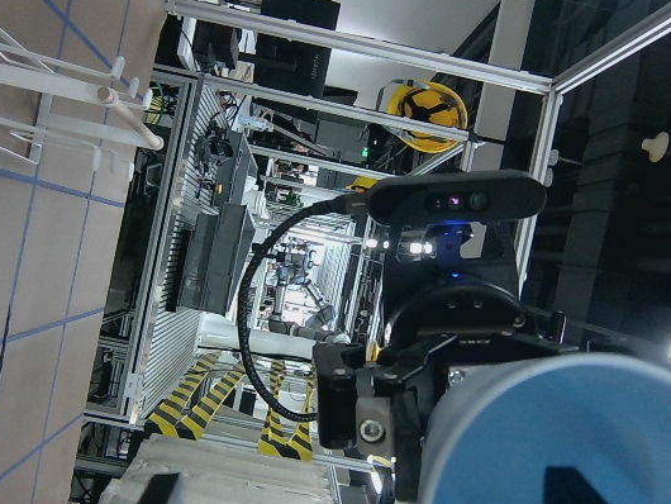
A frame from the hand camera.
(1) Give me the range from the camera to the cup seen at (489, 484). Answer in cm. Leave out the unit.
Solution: 16.7
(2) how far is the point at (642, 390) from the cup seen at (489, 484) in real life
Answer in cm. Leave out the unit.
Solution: 5.0
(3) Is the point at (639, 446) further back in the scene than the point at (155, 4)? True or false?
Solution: false
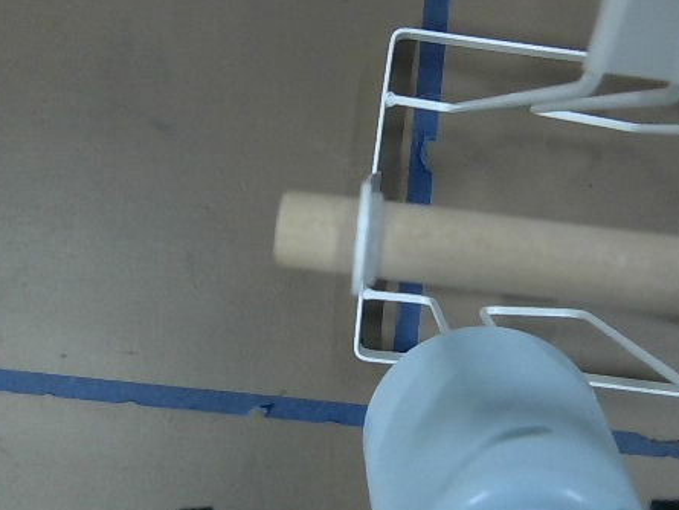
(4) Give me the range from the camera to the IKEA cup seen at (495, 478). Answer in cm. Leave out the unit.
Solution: 14.5
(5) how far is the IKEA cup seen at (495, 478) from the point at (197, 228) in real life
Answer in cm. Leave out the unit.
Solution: 19.1
